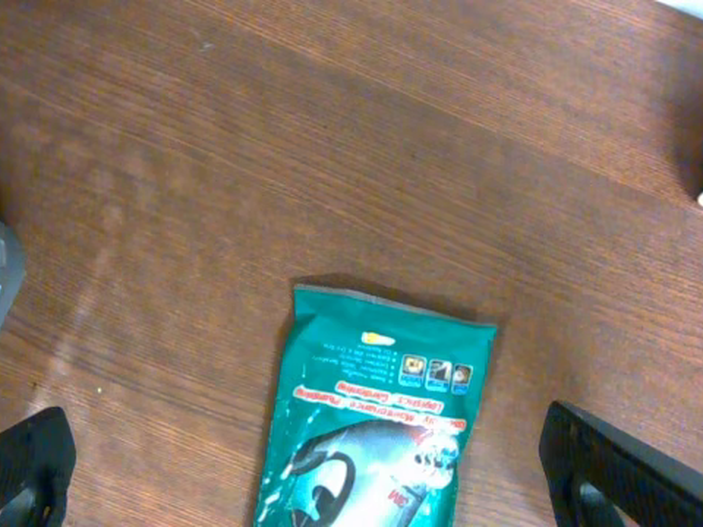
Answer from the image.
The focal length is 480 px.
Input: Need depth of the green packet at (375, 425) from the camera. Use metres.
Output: 0.313 metres
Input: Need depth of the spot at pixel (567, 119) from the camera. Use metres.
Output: 0.374 metres
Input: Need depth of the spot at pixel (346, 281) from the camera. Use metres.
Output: 0.340 metres
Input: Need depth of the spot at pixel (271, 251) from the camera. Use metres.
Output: 0.335 metres
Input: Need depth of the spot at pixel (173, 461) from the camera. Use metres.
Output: 0.313 metres
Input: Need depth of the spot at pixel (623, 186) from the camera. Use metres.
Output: 0.375 metres
